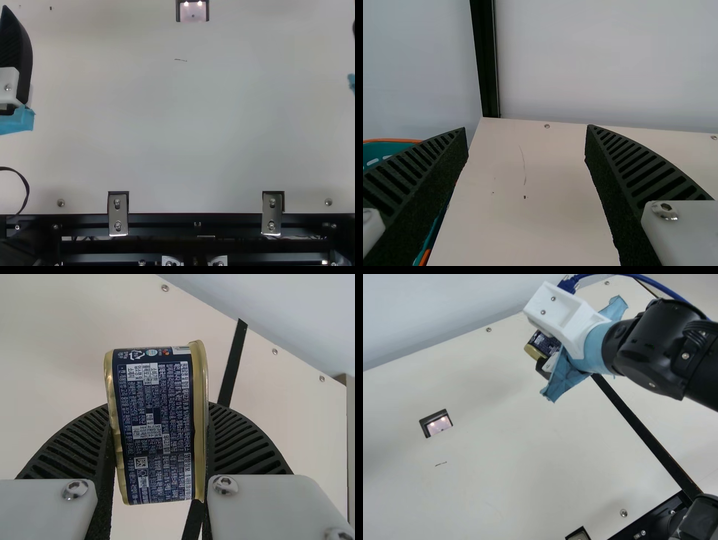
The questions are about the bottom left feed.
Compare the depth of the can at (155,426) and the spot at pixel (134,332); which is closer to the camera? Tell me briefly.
The can at (155,426) is the nearer one.

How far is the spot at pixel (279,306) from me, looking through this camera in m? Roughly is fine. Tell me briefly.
Somewhere near 0.44 metres.

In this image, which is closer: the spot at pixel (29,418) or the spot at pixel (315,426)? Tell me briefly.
That's the spot at pixel (29,418).

